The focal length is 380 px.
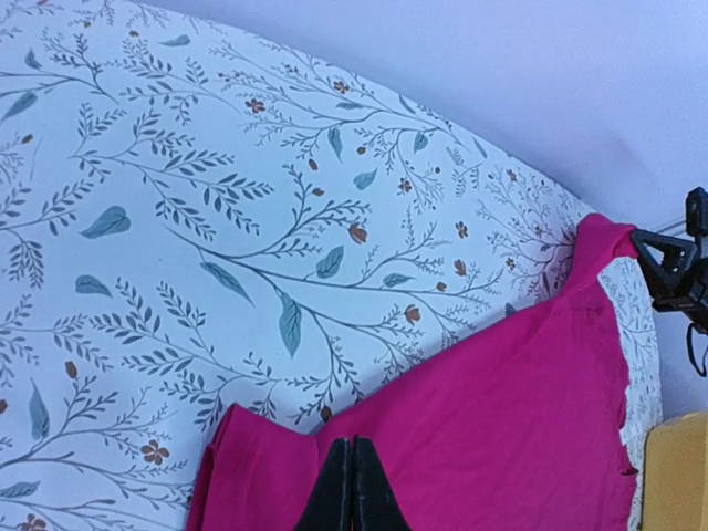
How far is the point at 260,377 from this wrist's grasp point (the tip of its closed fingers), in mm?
131

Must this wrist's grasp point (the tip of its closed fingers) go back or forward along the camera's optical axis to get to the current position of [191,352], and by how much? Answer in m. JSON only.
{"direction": "forward", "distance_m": 0.103}

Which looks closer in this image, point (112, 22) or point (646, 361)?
point (112, 22)

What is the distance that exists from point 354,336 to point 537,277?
24.9cm

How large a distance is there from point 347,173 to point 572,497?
42.2cm

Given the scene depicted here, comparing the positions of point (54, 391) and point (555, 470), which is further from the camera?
point (555, 470)

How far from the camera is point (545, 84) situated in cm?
34.7

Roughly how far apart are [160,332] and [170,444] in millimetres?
63

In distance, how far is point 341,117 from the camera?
310mm

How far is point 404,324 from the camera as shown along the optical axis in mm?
276

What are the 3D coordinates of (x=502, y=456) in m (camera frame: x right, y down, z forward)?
(0.133, 0.172, 0.282)

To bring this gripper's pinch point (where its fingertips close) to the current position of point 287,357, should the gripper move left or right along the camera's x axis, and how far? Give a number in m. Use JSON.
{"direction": "left", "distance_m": 0.039}

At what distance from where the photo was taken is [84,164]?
191 mm

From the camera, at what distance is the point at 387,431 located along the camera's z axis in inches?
8.72

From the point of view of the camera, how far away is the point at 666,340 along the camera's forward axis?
2.002 ft

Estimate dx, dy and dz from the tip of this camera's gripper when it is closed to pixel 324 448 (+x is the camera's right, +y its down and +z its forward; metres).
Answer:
(-0.015, 0.056, 0.104)

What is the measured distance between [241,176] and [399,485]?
0.241 meters

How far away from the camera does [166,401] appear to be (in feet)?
0.592

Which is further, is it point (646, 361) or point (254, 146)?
point (646, 361)

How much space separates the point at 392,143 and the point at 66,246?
10.74 inches

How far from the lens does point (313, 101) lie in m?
0.300

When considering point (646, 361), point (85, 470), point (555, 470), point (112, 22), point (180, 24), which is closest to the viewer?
point (85, 470)

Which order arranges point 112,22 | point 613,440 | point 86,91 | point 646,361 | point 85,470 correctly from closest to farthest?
point 85,470 < point 86,91 < point 112,22 < point 613,440 < point 646,361

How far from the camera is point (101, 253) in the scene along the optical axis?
0.606 ft

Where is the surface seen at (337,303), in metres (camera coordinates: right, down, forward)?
(-0.009, 0.029, 0.254)

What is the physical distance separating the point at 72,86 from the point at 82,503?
265 millimetres

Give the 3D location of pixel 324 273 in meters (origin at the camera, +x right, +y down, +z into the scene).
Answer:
(-0.018, 0.009, 0.255)
